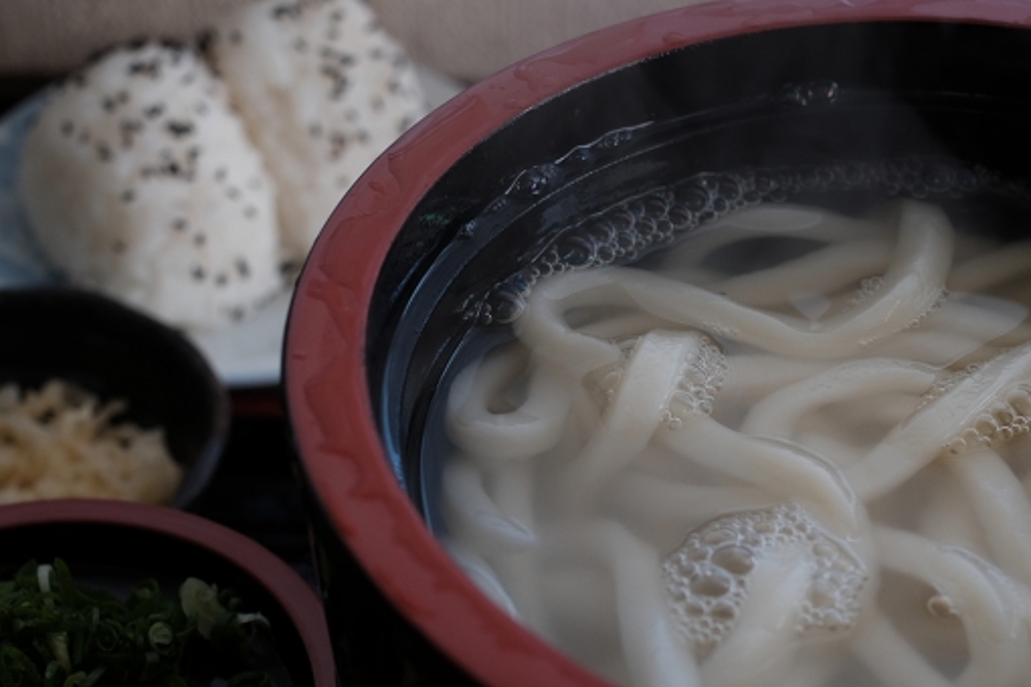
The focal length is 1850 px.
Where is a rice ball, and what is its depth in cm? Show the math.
Location: (152, 188)
Edges: (75, 73), (241, 318)
Apparent span = √((241 − 75)² + (318 − 73)²) = 296 px
Physical span ≈ 7.8 cm
Distance = focal length × physical span ÷ apparent span = 1850 × 7.8 ÷ 296 = 48.8 cm
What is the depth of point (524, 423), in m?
0.30
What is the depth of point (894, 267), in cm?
32.2
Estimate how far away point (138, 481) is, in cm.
41.6
